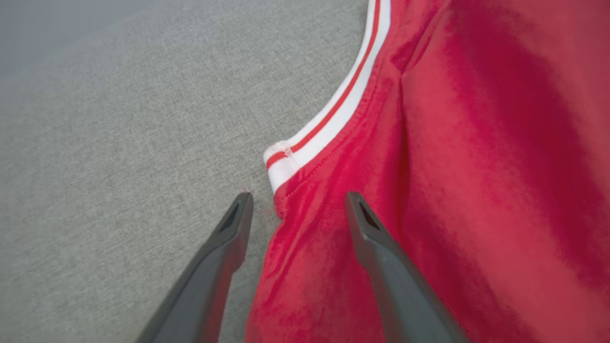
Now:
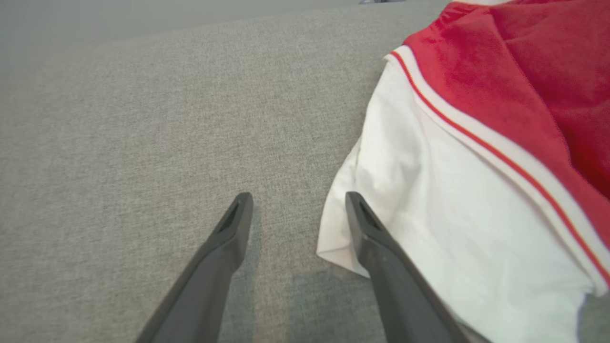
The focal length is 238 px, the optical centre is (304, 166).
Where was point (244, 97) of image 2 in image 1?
[112, 118]
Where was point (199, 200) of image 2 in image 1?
[81, 244]
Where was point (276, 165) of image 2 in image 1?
[150, 185]
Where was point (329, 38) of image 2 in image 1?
[198, 22]
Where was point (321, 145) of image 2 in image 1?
[194, 150]
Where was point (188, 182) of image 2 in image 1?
[67, 229]
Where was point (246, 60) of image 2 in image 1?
[112, 74]
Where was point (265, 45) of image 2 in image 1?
[131, 49]
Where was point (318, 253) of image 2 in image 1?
hidden
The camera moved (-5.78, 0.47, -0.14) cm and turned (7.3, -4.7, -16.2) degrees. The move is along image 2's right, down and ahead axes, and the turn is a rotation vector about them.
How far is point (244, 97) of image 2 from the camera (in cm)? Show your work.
In image 1: (112, 118)
Lens distortion: small
Without the rotation = (112, 118) rotated by (-7.3, 4.7, 16.2) degrees = (162, 106)
Shift in x = 162 - 244 = -82 px
Pixels from centre = 162 - 304 = -142 px
Depth = (focal length * move right - pixels from centre * move ahead) / shift = (238 * (-5.78) - (-142) * (-0.14)) / (-82) = (-1375.64 - 19.88) / (-82) = -1395.52 / (-82) = 17.0 cm
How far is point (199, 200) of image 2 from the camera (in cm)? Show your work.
In image 1: (81, 244)
Lens distortion: too large to triangulate
Depth by eye ~ 12.1 cm
